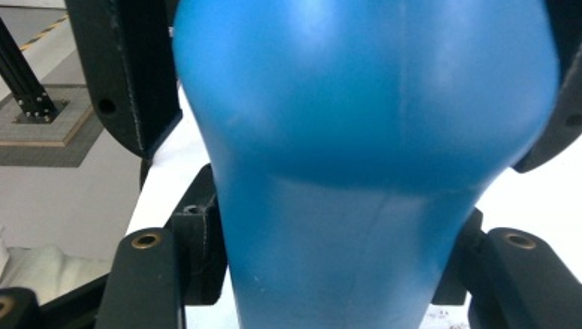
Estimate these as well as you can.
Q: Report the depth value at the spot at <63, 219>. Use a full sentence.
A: The camera depth at the spot at <63, 219> is 115 cm.
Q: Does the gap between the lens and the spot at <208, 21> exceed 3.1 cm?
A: yes
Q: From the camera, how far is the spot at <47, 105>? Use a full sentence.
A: The spot at <47, 105> is at a depth of 158 cm.
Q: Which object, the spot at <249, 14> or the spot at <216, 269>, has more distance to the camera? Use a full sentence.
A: Of the spot at <249, 14> and the spot at <216, 269>, the one with the larger depth is the spot at <216, 269>.
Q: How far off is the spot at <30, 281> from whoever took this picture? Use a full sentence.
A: The estimated depth of the spot at <30, 281> from the camera is 34 cm.
